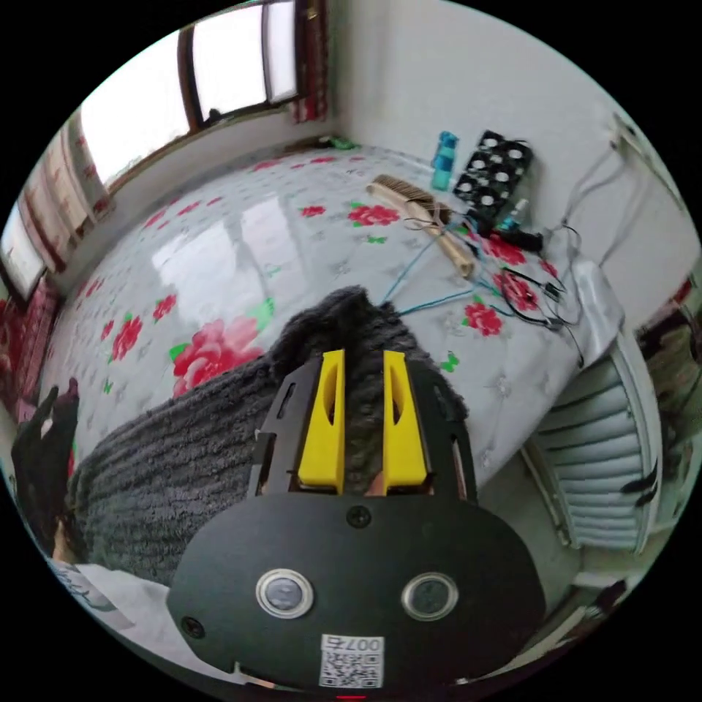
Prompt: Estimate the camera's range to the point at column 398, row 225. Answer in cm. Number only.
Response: 53

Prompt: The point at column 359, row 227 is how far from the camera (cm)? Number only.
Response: 52

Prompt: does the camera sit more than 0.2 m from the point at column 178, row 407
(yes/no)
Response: yes

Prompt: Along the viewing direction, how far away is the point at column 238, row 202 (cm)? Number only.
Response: 65

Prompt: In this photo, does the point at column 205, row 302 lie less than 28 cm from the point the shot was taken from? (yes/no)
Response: no

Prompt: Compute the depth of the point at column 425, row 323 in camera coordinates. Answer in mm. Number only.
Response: 377

